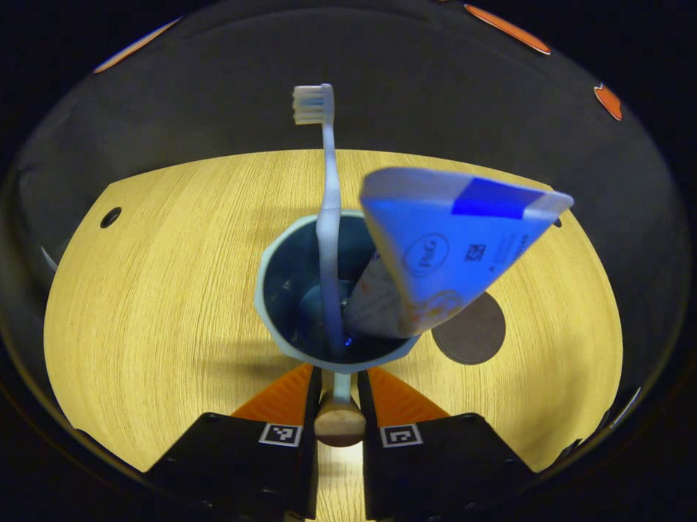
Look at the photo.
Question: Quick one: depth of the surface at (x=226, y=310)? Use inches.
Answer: approx. 7.7 inches

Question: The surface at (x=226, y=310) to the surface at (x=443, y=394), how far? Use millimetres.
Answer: approx. 225 millimetres

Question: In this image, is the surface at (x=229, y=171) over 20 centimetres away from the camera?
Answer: yes

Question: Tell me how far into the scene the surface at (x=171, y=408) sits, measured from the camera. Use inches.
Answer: approx. 5.1 inches

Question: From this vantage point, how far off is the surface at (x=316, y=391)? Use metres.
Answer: approx. 0.099 metres

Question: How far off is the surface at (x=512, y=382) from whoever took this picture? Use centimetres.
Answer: approx. 16.9 centimetres

